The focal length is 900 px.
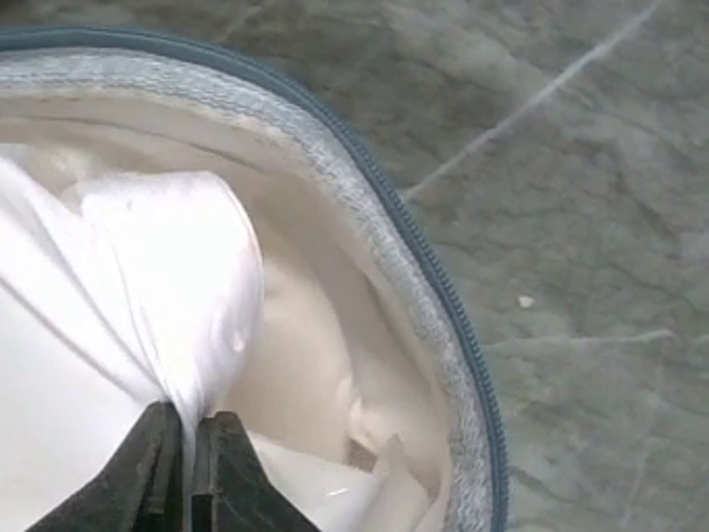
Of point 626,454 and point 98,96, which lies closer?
point 98,96

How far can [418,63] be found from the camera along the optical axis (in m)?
0.293

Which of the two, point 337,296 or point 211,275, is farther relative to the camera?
point 337,296

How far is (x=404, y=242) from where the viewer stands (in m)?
0.176

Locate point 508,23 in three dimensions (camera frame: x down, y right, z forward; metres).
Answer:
(-0.076, 0.047, 0.298)

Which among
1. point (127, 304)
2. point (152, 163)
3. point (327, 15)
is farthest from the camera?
point (327, 15)

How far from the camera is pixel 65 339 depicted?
16.6 cm

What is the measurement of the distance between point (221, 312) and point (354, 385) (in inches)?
1.78

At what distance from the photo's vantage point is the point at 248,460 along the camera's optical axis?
0.115m

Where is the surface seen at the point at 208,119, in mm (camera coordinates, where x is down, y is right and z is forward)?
(-28, -28, 173)

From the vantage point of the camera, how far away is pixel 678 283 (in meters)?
0.301

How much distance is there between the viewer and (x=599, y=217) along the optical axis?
11.75 inches

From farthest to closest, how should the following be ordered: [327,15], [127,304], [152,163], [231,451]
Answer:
[327,15] → [152,163] → [127,304] → [231,451]

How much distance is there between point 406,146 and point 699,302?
10.5 cm

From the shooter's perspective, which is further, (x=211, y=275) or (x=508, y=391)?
(x=508, y=391)

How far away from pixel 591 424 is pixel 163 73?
0.187 metres

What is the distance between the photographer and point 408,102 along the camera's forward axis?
0.959 ft

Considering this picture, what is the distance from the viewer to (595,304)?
0.974 ft

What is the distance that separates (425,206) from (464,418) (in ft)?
0.391

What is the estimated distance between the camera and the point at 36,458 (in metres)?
0.171

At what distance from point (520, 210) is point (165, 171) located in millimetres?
141

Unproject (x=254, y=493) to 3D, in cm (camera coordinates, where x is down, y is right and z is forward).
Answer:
(2.6, -1.1, 10.1)
